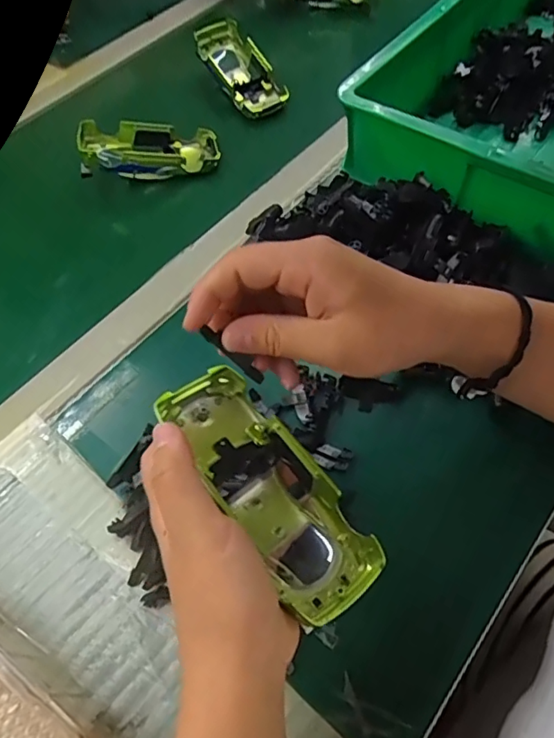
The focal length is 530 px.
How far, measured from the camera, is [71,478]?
35.0 cm

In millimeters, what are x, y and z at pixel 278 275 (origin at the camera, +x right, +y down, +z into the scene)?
(1, -42, 237)

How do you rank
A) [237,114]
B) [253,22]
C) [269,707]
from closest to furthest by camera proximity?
1. [269,707]
2. [237,114]
3. [253,22]

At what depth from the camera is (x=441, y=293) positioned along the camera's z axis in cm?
24.9

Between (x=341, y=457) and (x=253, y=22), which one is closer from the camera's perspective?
(x=341, y=457)

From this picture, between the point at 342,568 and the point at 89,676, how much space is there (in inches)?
5.95

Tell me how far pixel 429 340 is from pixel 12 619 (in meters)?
0.277

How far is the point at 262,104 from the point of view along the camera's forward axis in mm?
560

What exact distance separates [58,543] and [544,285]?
1.258 feet

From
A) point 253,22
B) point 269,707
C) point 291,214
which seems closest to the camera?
point 269,707

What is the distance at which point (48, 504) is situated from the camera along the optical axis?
13.38 inches

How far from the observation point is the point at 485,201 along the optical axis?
407mm

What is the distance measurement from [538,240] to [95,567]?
1.285 ft

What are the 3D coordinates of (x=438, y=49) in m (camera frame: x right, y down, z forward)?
(0.164, -0.324, 0.535)

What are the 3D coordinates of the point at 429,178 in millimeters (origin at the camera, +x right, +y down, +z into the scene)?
(124, -154, 427)

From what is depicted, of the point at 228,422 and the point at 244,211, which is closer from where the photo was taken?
the point at 228,422

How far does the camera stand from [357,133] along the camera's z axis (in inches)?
17.20

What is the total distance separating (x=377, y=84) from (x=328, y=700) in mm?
568

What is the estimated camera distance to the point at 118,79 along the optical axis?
918 millimetres

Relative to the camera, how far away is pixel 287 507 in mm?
282

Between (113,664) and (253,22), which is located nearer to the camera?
(113,664)

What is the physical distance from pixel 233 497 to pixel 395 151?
30.5 cm

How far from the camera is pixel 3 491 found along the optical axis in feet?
1.141
